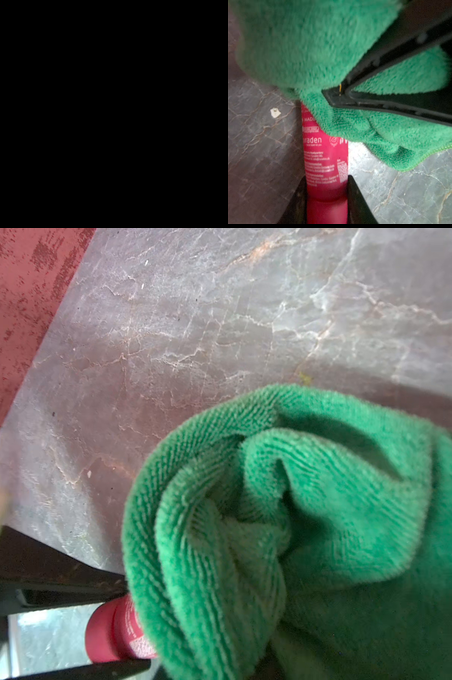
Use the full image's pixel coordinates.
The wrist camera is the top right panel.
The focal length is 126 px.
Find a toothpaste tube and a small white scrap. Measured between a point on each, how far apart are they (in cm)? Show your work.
Toothpaste tube: pixel (325, 158), depth ≈ 7.6 cm
Small white scrap: pixel (275, 113), depth ≈ 9.7 cm
Difference in the image plane ≈ 4.6 cm
Depth difference = 9.7 - 7.6 = 2.1 cm
Total distance = √(difference in the image plane² + depth difference²) = √(4.6² + 2.1²) = 5.1 cm
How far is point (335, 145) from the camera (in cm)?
7.9
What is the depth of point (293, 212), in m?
0.063
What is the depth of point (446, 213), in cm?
12.7
